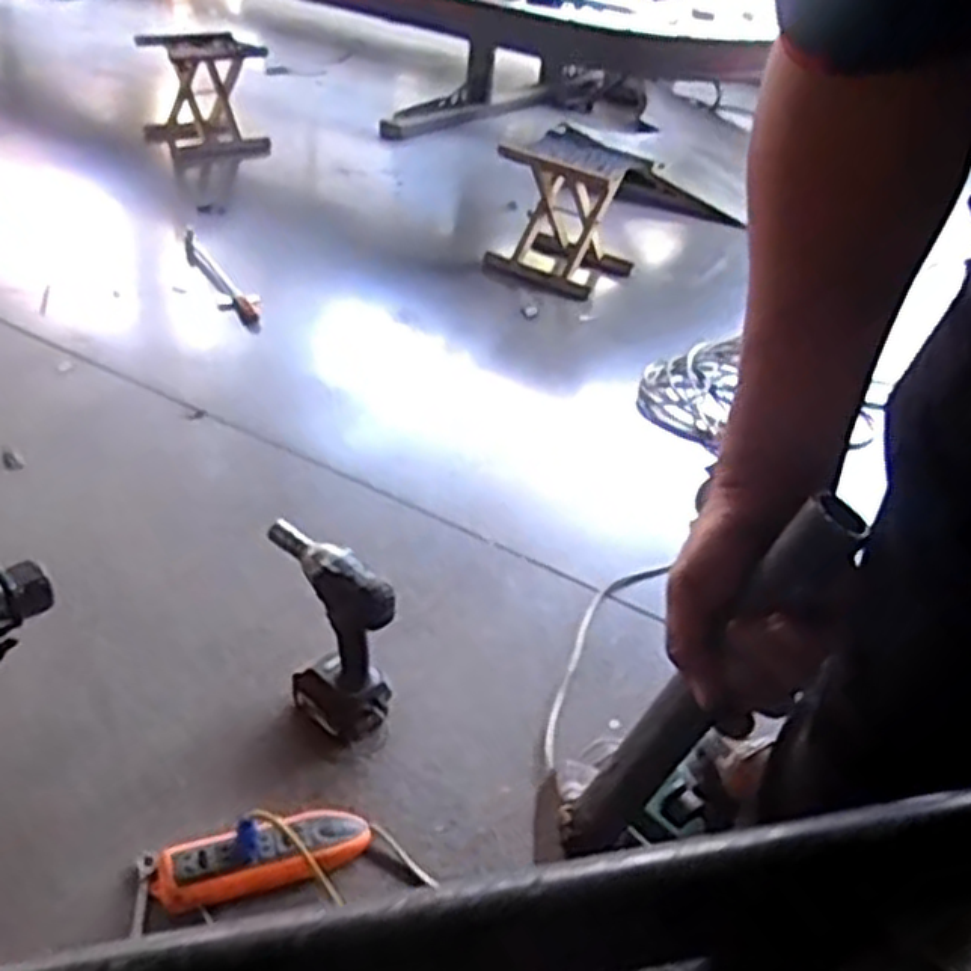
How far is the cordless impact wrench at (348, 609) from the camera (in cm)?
125.7
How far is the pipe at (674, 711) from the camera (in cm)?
55.0
